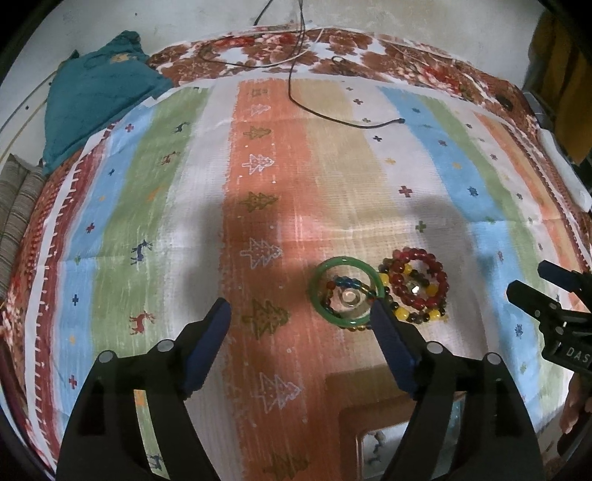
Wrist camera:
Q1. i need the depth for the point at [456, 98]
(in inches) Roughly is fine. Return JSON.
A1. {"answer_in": 19}

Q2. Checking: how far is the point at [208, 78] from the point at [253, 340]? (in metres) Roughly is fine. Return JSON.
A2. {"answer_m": 0.58}

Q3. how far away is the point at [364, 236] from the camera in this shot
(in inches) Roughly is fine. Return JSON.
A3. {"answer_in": 10}

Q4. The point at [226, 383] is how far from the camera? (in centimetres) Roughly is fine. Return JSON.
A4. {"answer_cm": 17}

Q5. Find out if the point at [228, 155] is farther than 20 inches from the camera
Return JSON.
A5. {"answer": false}

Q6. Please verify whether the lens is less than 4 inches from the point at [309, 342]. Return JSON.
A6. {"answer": false}

